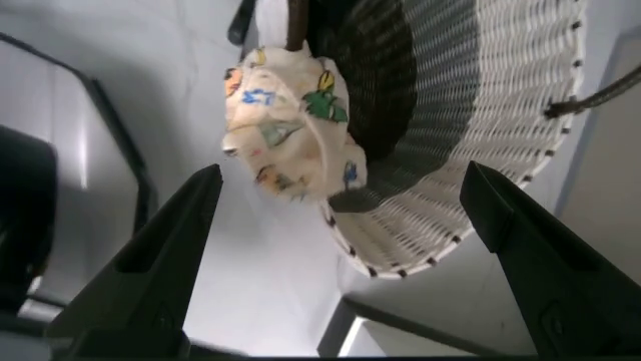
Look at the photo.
How far apart are the spot at pixel x=598, y=234 and the spot at pixel x=390, y=32 in real space, point to point?
Options: 9.4 in | 14.1 in | 31.6 in | 21.1 in
31.6 in
Please tell me the depth of the spot at pixel x=598, y=234 as seen from the camera.
Options: 49.8 in | 104.4 in | 72.2 in | 34.4 in
34.4 in
Camera distance of the spot at pixel x=178, y=76?
Options: 5.0 in | 25.4 in | 14.8 in | 8.6 in
25.4 in
How far does the camera sit from the spot at pixel x=579, y=197?
Options: 57.5 in | 36.9 in
36.9 in
Is the separation between the spot at pixel x=127, y=125 and the camera under 20 in?
Options: No | Yes
No
How far back from the lens is the spot at pixel x=511, y=314?
Options: 38.7 in | 62.2 in
38.7 in
Which sits closer to the camera, the spot at pixel x=316, y=230 or the spot at pixel x=390, y=32, in this frame?
Options: the spot at pixel x=316, y=230 | the spot at pixel x=390, y=32
the spot at pixel x=390, y=32
